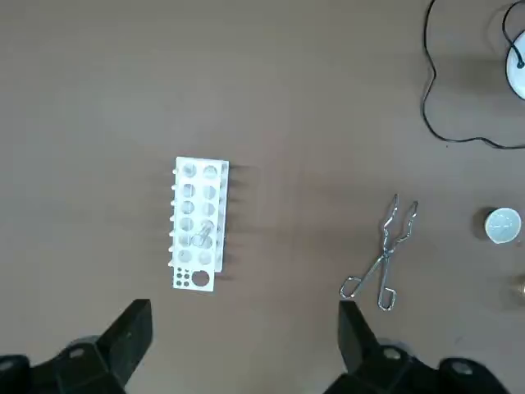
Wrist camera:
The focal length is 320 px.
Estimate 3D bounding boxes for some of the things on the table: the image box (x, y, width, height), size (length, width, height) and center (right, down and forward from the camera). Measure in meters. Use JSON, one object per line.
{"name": "white plastic test tube rack", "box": [168, 157, 61, 134], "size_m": [0.224, 0.084, 0.095], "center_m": [-0.109, 0.043, 0.576]}

